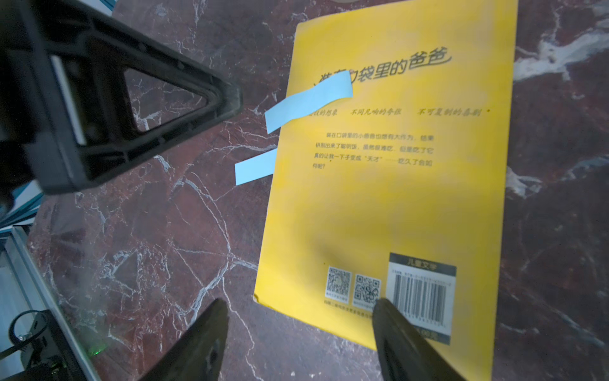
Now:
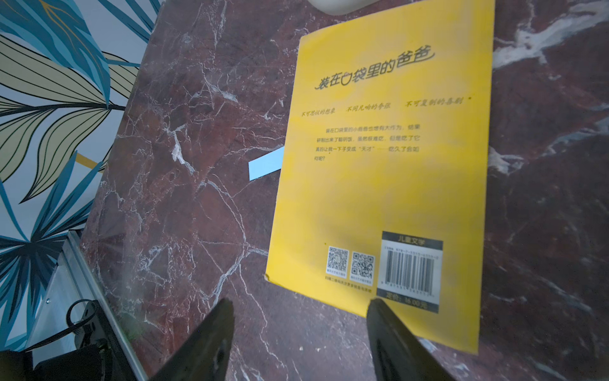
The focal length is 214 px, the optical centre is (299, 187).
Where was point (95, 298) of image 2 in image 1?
[47, 308]
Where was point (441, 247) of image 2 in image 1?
[454, 273]
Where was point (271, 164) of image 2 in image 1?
[262, 168]
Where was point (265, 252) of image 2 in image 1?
[252, 266]
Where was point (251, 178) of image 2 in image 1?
[238, 182]
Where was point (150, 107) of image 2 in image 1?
hidden
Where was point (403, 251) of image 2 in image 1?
[413, 276]
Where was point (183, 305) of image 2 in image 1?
[156, 320]
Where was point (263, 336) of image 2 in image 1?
[249, 359]
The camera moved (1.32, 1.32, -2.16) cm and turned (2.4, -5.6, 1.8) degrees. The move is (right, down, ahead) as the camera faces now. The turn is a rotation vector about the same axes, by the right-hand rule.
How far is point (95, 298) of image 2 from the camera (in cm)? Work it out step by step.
In image 1: (47, 308)
Lens distortion: small, but non-square pixels can throw off triangulation
Estimated depth ~ 36.0 cm
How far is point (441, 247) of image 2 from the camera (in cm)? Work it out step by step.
In image 1: (454, 273)
Lens distortion: small
With the camera's turn undone = (454, 273) rotated by (-2.4, 5.6, -1.8) degrees = (495, 286)
Shift in x = 495 - 441 = 54 px
Pixels from centre = 495 - 299 = 196 px
Depth = (focal length * move right - pixels from centre * move ahead) / shift = (214 * 1.32 - 196 * (-2.16)) / 54 = (282.48 - (-423.36)) / 54 = 705.84 / 54 = 13.1 cm
